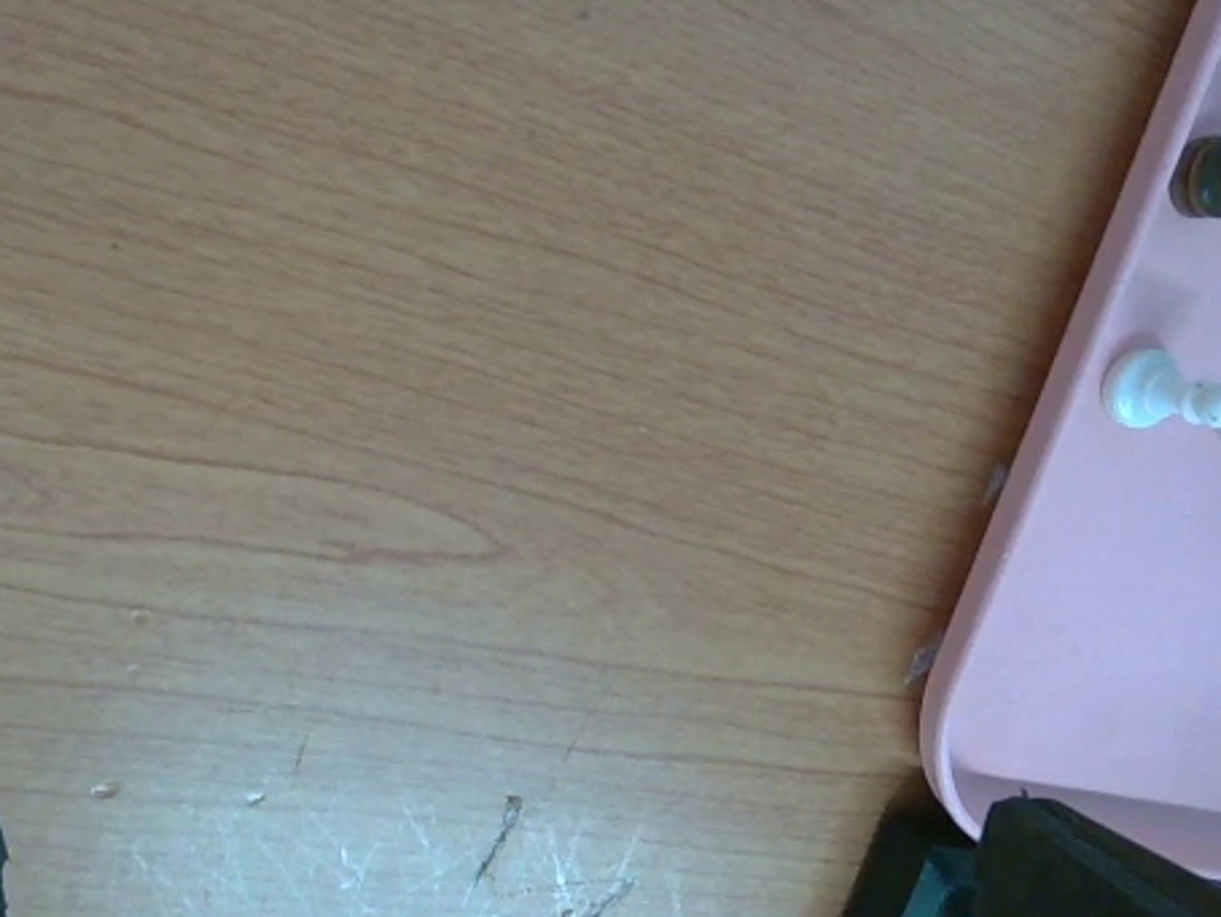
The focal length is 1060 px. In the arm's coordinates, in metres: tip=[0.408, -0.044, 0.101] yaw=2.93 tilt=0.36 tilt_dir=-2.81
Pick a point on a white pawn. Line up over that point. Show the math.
White pawn: at (1147, 391)
Where the gripper would land: (329, 567)
Offset right in the picture ≈ 0.161 m
Offset up in the picture ≈ 0.023 m
Picture right, in the arm's axes = (cos(yaw), sin(yaw)) = (cos(2.93), sin(2.93)) = (-0.978, 0.210)
Picture up, in the arm's axes = (-sin(yaw), cos(yaw)) = (-0.210, -0.978)
Move = offset right · picture right + offset up · picture up = 0.161 · (-0.978, 0.210) + 0.023 · (-0.210, -0.978) = (-0.162, 0.011) m
Target = tip + move = (0.408, -0.044) + (-0.162, 0.011) = (0.246, -0.033) m
Distance to move = √((-0.162)² + 0.011²) = 0.162 m
Lined up already (within 0.02 m)? 0.162 ≥ 0.02, so no
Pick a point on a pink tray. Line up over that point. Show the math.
Pink tray: at (1147, 660)
Where the gripper would land: (329, 567)
Offset right in the picture ≈ 0.180 m
Offset up in the picture ≈ -0.040 m
Picture right, in the arm's axes = (cos(yaw), sin(yaw)) = (cos(2.93), sin(2.93)) = (-0.978, 0.210)
Picture up, in the arm's axes = (-sin(yaw), cos(yaw)) = (-0.210, -0.978)
Move = offset right · picture right + offset up · picture up = 0.180 · (-0.978, 0.210) + (-0.040) · (-0.210, -0.978) = (-0.168, 0.077) m
Target = tip + move = (0.408, -0.044) + (-0.168, 0.077) = (0.240, 0.033) m
Distance to move = √((-0.168)² + 0.077²) = 0.185 m
Lined up already (within 0.02 m)? 0.185 ≥ 0.02, so no
